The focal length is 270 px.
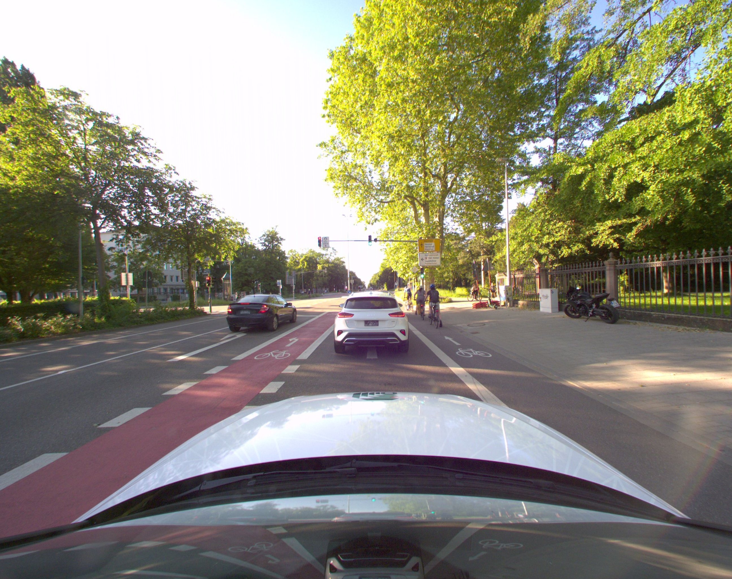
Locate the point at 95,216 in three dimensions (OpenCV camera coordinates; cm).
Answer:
(-1274, -324, 1267)

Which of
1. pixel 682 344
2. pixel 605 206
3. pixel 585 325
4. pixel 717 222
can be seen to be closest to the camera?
pixel 682 344

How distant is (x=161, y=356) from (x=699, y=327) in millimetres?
13304

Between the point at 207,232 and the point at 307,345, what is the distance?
53.9 ft

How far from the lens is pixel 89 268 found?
20584 millimetres

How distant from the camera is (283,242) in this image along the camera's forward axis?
66985 mm

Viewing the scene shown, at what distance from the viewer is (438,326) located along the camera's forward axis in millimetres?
11068

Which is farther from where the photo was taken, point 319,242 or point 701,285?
point 319,242

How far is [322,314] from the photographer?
16.9 m

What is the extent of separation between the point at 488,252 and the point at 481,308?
2544 inches

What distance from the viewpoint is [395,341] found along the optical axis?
6.14 meters

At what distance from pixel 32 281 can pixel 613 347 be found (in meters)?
32.6

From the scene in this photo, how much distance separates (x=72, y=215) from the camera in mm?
12848

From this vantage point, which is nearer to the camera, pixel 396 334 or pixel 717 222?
pixel 396 334

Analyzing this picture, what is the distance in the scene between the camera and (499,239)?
18104 millimetres

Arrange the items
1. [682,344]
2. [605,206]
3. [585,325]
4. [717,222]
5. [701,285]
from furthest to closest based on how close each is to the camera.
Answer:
1. [717,222]
2. [605,206]
3. [585,325]
4. [701,285]
5. [682,344]

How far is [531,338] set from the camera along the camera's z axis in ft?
25.1

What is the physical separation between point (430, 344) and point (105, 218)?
1554 centimetres

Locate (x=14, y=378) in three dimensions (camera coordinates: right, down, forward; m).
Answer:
(-6.85, 1.71, 5.26)

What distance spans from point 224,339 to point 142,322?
10651 millimetres

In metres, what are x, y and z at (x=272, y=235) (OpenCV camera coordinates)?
(-22.84, -11.97, 63.11)

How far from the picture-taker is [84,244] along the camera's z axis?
18430mm

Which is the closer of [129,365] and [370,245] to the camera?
[129,365]
